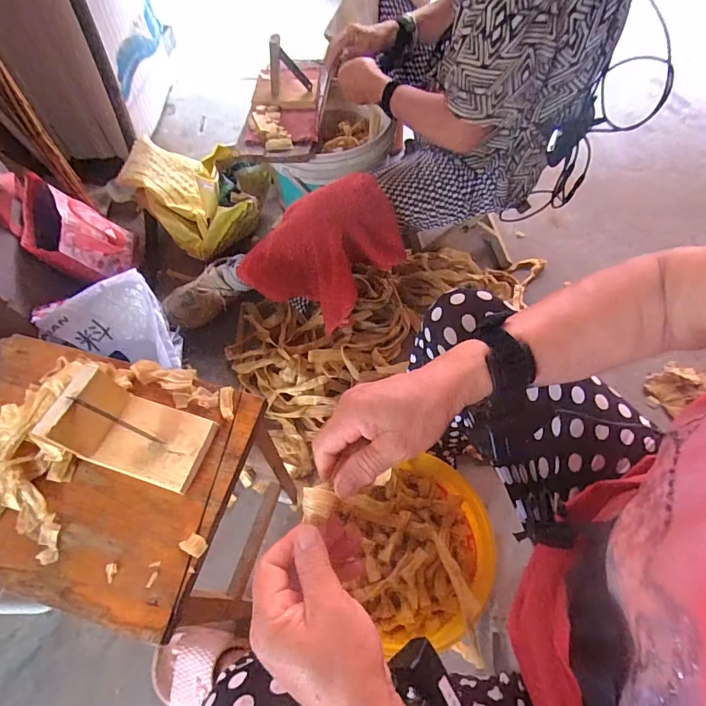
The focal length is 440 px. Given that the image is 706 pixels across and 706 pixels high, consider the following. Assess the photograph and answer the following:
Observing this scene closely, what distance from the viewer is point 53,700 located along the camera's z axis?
708 mm

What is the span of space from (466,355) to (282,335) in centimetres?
73.9

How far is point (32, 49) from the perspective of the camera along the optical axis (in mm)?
989

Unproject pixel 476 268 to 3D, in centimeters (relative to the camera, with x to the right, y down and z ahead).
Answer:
(32.0, -21.7, 112.7)

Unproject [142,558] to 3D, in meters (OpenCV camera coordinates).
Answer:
(-0.195, 0.190, 0.403)

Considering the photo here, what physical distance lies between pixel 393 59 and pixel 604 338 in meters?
0.90

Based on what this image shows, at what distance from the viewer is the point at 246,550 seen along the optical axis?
639 millimetres

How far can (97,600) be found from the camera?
15.20 inches

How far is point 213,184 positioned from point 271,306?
307 millimetres

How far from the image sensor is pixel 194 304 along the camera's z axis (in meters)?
0.99

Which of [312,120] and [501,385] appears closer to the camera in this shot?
[501,385]

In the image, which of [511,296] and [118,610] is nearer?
[118,610]

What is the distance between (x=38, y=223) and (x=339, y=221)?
0.69 meters

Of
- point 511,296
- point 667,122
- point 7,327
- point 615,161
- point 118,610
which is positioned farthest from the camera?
point 667,122

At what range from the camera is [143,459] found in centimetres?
43.7

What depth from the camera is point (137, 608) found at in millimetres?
382

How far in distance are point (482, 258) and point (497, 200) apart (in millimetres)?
224

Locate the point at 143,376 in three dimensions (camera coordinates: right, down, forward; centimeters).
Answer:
(-23.7, 2.6, 49.5)

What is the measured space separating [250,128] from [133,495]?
77.9 cm

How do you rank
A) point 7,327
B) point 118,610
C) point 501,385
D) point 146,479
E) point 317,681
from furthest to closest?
point 7,327, point 146,479, point 118,610, point 501,385, point 317,681

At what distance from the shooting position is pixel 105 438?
0.43 metres

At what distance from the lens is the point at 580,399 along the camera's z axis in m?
0.45

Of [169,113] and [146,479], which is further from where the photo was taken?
[169,113]
